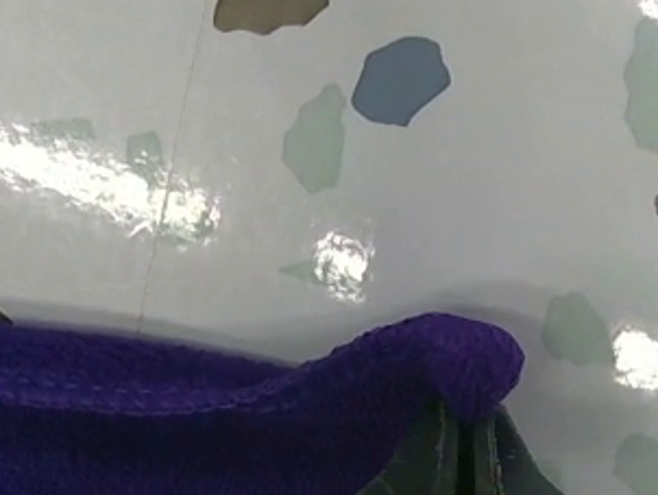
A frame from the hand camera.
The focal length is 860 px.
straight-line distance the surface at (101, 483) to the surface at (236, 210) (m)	0.056
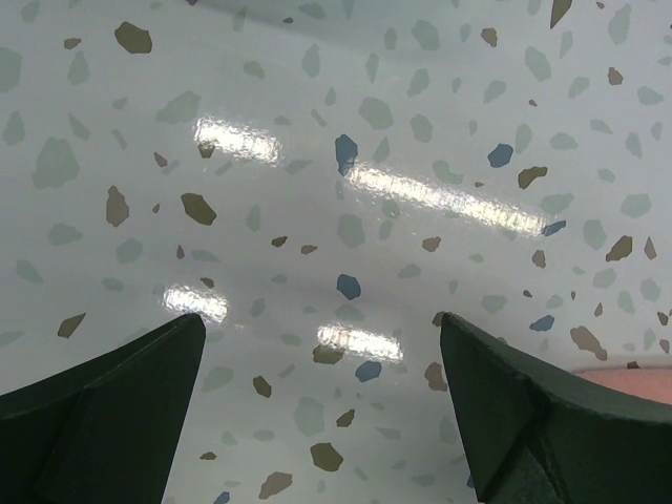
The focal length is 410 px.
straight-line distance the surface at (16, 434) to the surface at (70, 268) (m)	0.182
